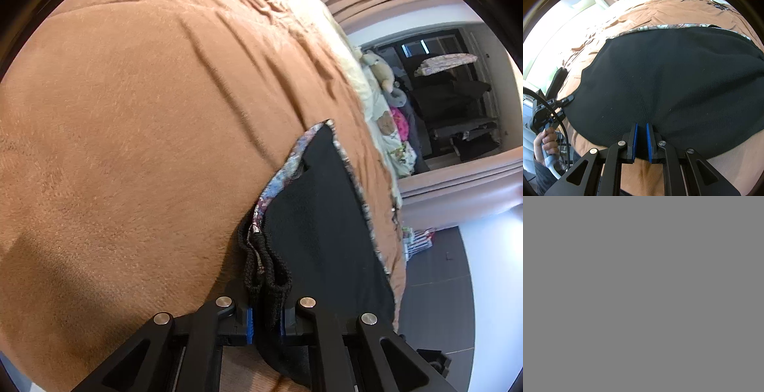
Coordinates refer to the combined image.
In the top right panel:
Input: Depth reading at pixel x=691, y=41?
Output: Approximately 16.0 centimeters.
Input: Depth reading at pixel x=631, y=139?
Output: Approximately 9.1 centimeters.
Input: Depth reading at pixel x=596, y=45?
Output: Approximately 33.1 centimeters.
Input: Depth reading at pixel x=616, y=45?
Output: Approximately 23.7 centimeters.
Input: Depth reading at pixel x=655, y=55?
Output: Approximately 17.1 centimeters.
